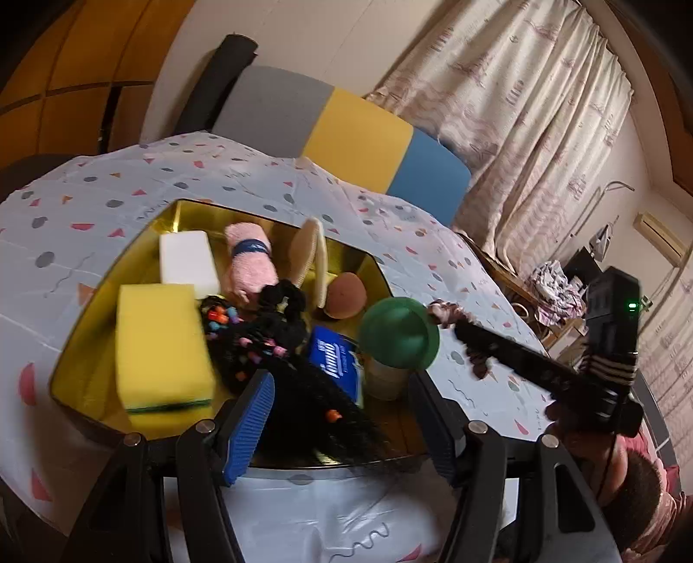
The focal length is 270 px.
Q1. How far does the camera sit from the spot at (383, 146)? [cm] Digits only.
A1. 93.2

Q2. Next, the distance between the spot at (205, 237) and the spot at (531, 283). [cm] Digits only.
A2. 204.5

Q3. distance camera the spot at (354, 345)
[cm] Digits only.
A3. 24.6

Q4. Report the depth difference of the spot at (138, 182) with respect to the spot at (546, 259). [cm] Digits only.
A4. -127.6

